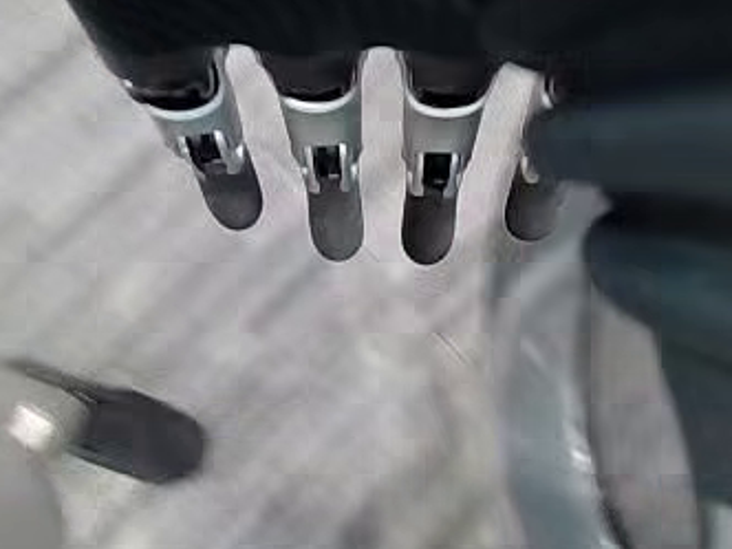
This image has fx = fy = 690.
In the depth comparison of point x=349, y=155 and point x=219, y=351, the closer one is point x=349, y=155.
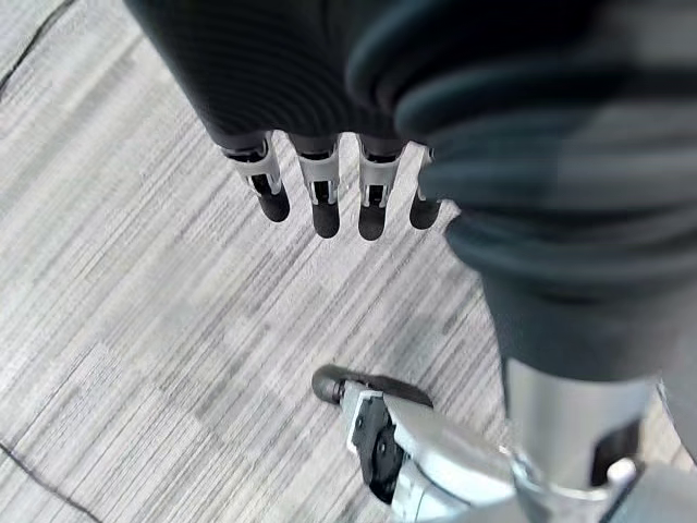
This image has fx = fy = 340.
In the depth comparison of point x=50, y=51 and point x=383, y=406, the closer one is point x=383, y=406.
